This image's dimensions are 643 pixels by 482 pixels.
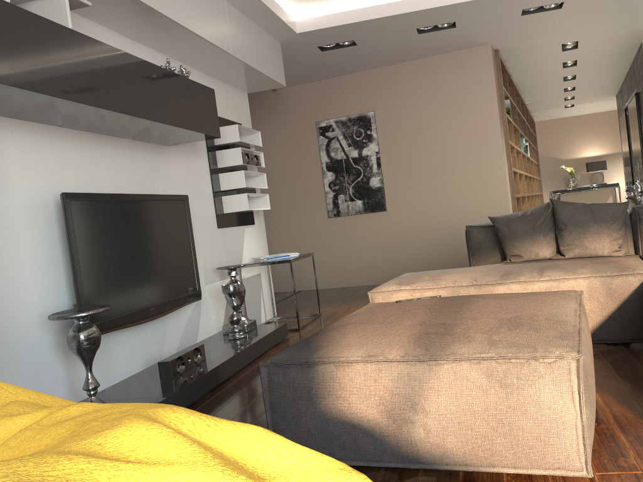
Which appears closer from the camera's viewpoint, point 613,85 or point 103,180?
point 103,180

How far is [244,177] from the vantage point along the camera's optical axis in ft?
14.5

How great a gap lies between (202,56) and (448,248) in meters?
3.39

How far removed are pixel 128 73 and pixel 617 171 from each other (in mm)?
11774

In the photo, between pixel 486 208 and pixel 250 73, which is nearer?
pixel 250 73

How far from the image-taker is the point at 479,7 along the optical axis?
183 inches

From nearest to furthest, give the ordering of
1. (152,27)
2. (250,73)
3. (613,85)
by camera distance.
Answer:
(152,27) → (250,73) → (613,85)

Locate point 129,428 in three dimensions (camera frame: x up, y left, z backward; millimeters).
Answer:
(-112, 113, -346)

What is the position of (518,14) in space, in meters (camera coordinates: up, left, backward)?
(2.09, -1.81, -4.90)

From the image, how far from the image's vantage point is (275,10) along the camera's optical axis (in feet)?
14.5

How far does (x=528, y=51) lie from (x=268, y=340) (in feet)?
15.3

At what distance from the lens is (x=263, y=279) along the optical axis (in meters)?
5.11

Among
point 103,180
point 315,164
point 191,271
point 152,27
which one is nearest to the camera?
point 103,180

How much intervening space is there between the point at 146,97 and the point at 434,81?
3902 mm

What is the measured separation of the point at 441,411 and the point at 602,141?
1215cm

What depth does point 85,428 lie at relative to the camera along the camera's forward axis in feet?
1.30

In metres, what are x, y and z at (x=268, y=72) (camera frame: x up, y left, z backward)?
(1.42, 0.44, -4.73)

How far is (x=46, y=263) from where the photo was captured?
8.96ft

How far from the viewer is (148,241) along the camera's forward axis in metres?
3.27

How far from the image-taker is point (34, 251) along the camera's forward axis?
105 inches

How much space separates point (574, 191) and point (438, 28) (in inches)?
313

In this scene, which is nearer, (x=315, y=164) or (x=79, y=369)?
(x=79, y=369)

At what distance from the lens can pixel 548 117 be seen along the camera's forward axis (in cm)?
1184
